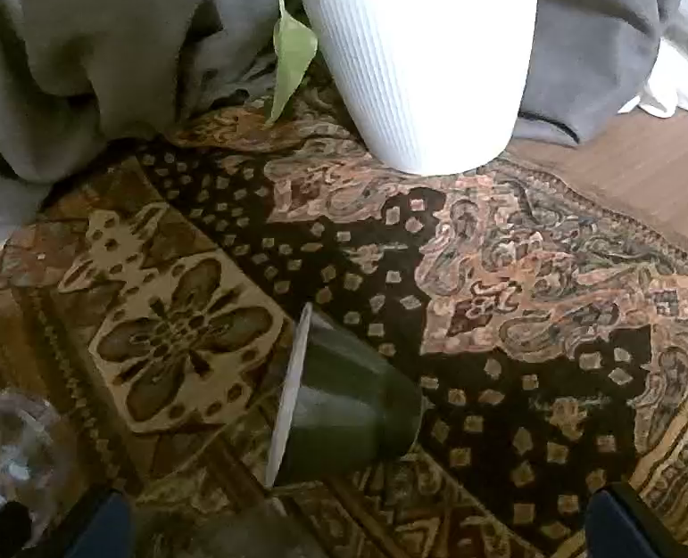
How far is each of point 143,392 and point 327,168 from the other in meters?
0.18

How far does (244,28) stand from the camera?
0.36 metres

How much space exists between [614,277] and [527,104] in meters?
0.15

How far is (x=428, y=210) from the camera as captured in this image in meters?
0.32

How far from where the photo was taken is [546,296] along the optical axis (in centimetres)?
26.7

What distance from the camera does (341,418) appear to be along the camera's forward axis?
0.20 meters

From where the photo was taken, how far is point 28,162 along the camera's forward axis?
1.089ft

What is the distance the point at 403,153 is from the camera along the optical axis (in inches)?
13.26

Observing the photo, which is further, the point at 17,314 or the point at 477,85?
the point at 17,314

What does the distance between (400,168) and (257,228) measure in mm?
99

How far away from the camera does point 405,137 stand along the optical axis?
324 mm

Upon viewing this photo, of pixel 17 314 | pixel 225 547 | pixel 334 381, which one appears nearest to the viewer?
pixel 225 547

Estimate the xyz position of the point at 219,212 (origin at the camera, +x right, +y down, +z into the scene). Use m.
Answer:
(-0.085, -0.046, 0.369)

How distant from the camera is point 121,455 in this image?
253 mm

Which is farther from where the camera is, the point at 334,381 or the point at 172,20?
the point at 172,20

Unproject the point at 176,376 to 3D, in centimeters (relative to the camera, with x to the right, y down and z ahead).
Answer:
(-8.9, 5.1, 27.9)

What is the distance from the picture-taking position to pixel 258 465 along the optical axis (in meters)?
0.24

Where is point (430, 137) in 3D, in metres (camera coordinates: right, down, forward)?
(0.051, -0.085, 0.320)

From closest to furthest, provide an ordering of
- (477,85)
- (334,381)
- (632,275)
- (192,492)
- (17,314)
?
(334,381) → (192,492) → (632,275) → (477,85) → (17,314)

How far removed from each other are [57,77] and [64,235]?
0.395 ft

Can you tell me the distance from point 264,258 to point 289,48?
12.7 centimetres

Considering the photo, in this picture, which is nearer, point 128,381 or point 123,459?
point 123,459

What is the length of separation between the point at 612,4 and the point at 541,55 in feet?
0.21
